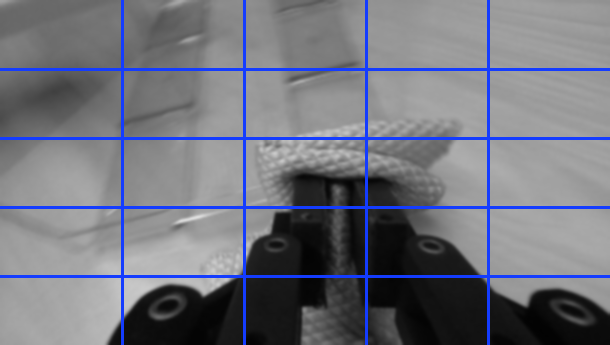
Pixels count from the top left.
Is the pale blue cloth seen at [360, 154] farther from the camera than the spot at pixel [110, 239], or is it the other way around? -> the spot at pixel [110, 239]
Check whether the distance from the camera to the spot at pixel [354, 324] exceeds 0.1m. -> no
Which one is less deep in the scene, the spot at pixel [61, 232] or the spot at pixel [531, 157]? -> the spot at pixel [531, 157]
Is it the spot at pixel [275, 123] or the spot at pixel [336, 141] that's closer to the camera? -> the spot at pixel [336, 141]
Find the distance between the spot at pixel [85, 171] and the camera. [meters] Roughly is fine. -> 0.18m
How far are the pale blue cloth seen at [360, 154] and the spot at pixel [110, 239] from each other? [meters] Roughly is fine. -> 0.13m
